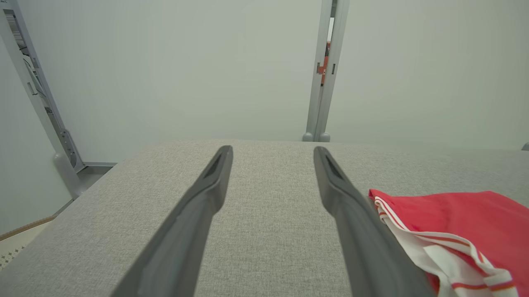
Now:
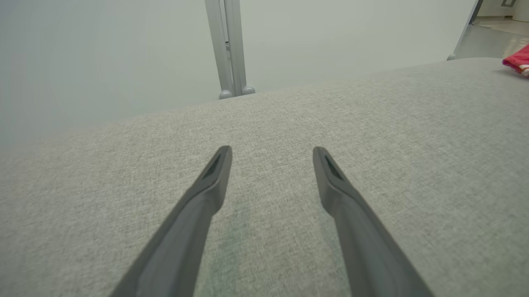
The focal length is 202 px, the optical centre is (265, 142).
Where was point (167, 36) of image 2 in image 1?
[282, 92]
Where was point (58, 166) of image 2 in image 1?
[249, 156]
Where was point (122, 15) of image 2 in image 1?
[261, 76]
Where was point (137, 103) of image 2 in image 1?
[249, 128]
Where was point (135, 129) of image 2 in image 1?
[277, 148]
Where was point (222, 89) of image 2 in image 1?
[306, 131]
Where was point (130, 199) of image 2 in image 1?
[288, 177]
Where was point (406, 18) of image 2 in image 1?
[478, 104]
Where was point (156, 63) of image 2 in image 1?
[269, 106]
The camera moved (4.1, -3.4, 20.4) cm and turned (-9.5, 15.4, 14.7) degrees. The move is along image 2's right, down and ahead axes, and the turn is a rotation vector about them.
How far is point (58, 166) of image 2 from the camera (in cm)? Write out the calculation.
In image 1: (249, 156)
Lens distortion: too large to triangulate
Depth ≈ 15.8 cm
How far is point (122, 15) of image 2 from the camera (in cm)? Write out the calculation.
In image 1: (261, 76)
Lens distortion: too large to triangulate
Depth ≈ 41.2 cm
